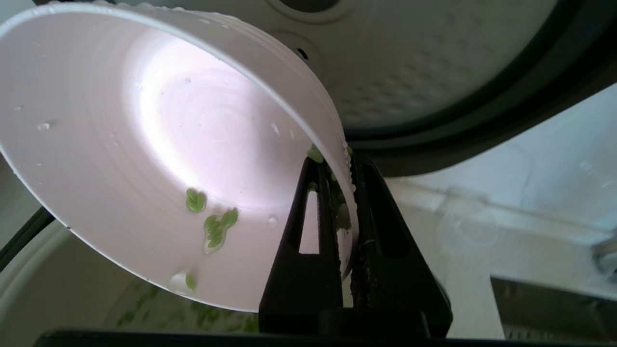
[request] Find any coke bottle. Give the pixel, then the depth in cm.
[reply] Not in the image
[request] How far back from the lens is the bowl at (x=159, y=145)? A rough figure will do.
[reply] 19 cm
